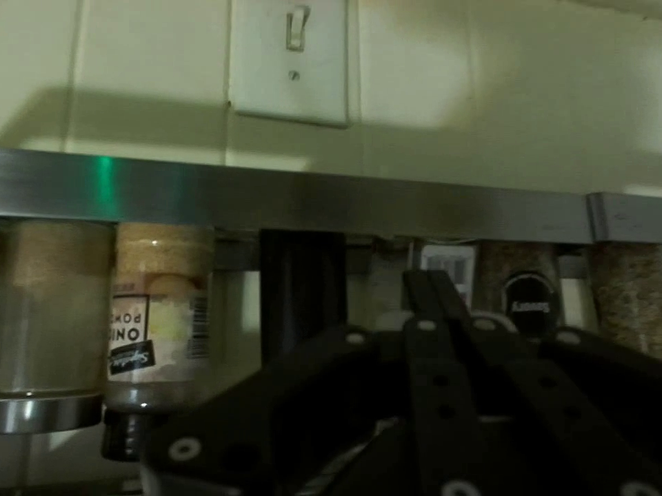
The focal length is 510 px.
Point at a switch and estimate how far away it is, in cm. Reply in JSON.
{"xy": [289, 32], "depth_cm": 31.4}
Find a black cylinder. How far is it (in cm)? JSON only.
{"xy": [301, 253], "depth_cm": 20.1}
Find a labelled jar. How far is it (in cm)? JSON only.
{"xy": [638, 290], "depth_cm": 25.2}
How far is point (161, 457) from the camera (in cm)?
8.2
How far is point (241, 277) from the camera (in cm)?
27.3
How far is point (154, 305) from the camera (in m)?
0.212
